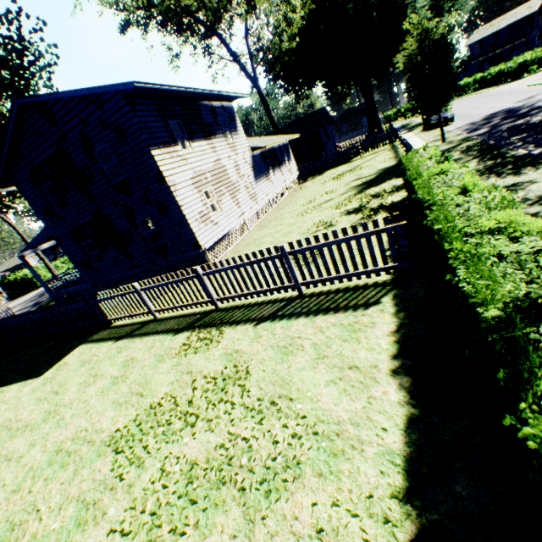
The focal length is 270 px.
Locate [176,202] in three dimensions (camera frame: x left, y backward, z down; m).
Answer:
(4.42, -12.69, -3.19)

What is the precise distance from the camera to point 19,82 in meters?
18.9

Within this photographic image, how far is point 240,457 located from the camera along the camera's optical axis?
13.4 ft

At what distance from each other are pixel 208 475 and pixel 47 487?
363cm

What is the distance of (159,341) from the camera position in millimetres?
8844

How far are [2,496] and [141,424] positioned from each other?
2963 millimetres

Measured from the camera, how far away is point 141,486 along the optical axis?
443 cm

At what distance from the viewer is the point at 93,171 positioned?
13352mm

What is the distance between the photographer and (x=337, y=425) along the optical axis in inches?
159

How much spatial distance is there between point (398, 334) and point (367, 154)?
29041 millimetres

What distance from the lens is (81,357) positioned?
1020 cm

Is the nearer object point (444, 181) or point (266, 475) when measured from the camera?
point (266, 475)

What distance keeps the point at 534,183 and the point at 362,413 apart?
913 cm

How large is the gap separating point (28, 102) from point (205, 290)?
1203 centimetres

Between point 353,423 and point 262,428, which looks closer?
point 353,423

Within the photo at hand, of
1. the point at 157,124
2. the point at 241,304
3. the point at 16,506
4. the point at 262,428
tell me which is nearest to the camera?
the point at 262,428

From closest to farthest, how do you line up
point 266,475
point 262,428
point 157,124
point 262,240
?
point 266,475
point 262,428
point 157,124
point 262,240

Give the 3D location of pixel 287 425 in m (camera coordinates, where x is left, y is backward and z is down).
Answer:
(-0.26, -4.30, 2.46)

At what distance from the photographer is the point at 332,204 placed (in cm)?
1596

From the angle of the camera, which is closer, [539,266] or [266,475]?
[539,266]

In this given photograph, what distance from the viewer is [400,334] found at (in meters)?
5.12

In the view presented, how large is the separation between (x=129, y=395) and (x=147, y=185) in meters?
9.56

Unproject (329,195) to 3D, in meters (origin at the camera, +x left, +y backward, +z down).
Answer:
(-4.02, -18.50, -5.17)
